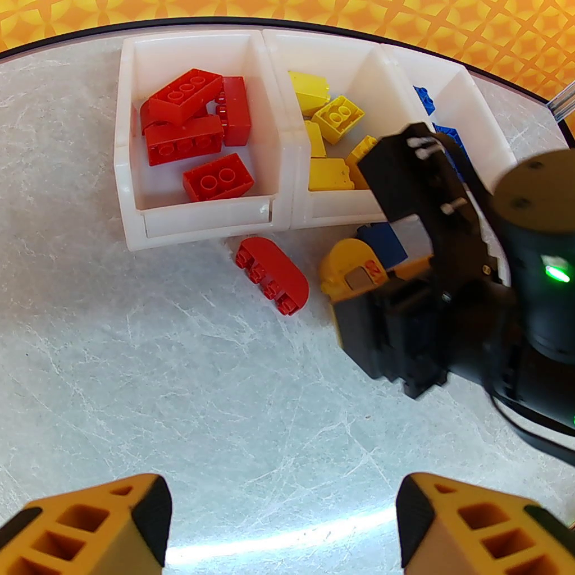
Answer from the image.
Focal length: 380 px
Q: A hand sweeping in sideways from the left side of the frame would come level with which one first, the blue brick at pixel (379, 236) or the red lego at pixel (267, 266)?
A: the red lego
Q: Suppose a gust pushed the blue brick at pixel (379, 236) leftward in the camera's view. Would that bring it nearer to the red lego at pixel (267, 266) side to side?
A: yes
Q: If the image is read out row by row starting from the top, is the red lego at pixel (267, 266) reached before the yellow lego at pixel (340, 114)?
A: no
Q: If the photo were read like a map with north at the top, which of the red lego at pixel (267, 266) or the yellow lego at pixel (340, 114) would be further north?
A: the yellow lego
